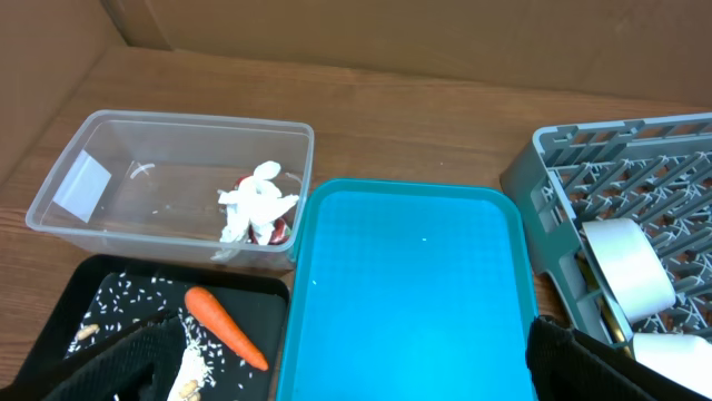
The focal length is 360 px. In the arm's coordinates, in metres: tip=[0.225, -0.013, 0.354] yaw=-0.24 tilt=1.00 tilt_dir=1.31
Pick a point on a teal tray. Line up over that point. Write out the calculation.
Teal tray: pixel (414, 310)
Spot straight below the gripper: (344, 396)
Error right in the picture ≈ 0.085 m
Error up in the picture ≈ 0.097 m
Picture right, in the arm's axes = (cos(yaw), sin(yaw)) = (cos(-0.24), sin(-0.24)) = (0.971, -0.238)
Picture up, in the arm's axes = (-sin(yaw), cos(yaw)) = (0.238, 0.971)
Move = error right × picture right + error up × picture up = 0.085 × (0.971, -0.238) + 0.097 × (0.238, 0.971) = (0.106, 0.074) m
Goal = tip + move = (0.225, -0.013) + (0.106, 0.074) = (0.331, 0.061) m
Length of the move = √(0.106² + 0.074²) = 0.129 m
Lined up to begin with (within 0.02 m)? 0.129 ≥ 0.02, so no
